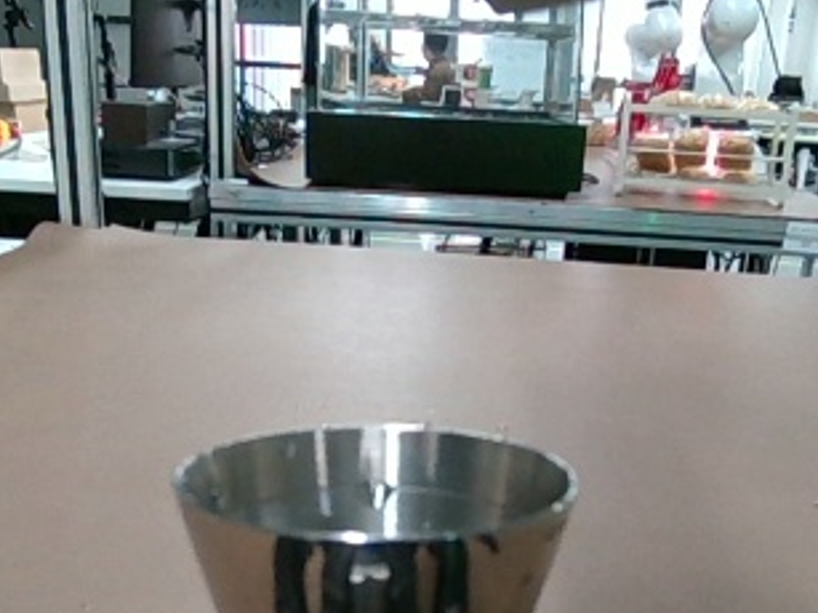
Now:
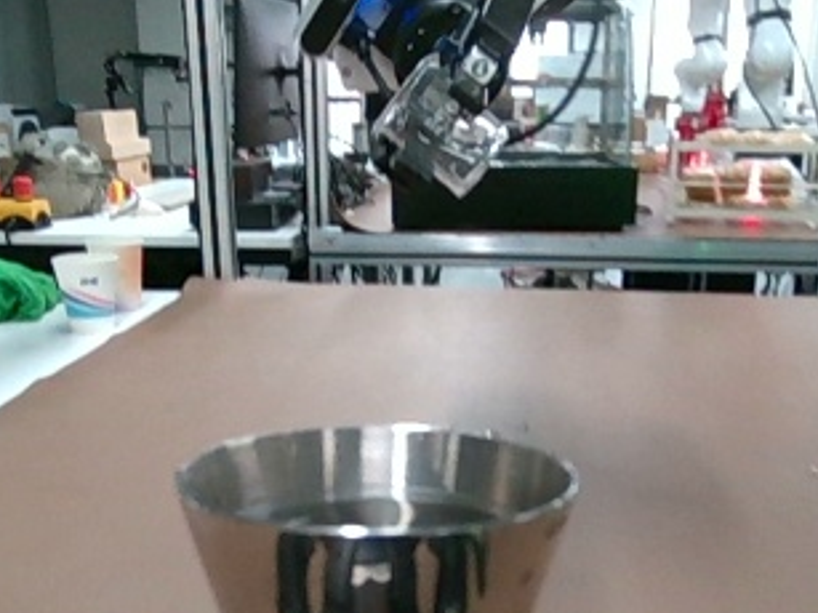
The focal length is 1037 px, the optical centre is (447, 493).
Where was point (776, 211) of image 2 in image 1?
[735, 186]
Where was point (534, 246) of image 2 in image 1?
[468, 211]
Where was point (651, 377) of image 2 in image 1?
[596, 360]
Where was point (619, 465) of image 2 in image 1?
hidden
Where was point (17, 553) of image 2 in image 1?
out of view
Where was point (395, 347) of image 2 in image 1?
[275, 313]
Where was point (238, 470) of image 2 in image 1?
moved
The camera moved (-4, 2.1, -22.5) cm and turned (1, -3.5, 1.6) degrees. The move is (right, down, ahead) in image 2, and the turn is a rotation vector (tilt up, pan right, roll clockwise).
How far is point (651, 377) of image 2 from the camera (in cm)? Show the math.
In image 1: (596, 360)
Lens distortion: small
With the camera's turn undone = (596, 360) rotated by (-1, 3.5, -1.6) degrees = (657, 372)
Shift in x = 657 - 651 = 6 px, too small to triangulate
Estimated depth: about 100.8 cm
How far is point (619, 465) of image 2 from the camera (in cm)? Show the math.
In image 1: hidden, so can't triangulate
Estimated depth: about 77.4 cm
